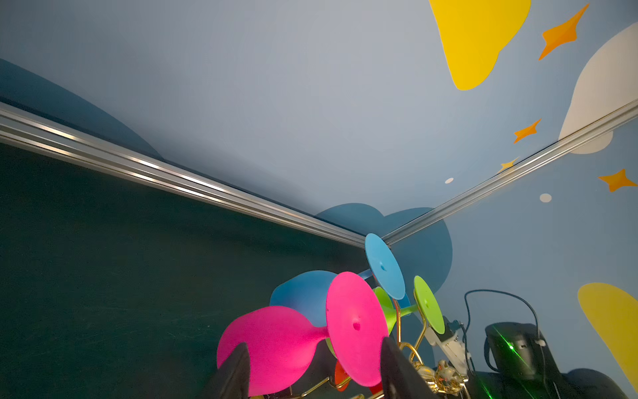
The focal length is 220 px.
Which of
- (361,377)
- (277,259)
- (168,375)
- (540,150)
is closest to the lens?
(361,377)

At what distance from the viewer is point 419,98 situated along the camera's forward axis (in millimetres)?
406

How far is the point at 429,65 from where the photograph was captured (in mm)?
357

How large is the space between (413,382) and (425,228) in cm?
89.9

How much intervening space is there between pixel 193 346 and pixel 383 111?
1.605 ft

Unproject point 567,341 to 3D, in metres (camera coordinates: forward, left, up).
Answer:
(0.587, -0.666, -0.290)

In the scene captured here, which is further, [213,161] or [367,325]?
[213,161]

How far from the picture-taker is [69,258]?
28.9 cm

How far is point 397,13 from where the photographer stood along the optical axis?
0.945 ft

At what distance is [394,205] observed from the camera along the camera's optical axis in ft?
2.433

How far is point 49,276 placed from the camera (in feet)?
0.885

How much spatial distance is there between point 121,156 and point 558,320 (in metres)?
1.032

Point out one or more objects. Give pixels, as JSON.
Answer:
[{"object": "pink glass", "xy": [276, 345]}]

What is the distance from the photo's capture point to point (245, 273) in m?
0.472

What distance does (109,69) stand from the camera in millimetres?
273

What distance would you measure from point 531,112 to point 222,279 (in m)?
0.747

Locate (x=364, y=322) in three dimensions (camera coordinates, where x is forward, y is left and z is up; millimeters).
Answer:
(175, -39, -73)

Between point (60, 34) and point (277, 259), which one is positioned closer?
point (60, 34)
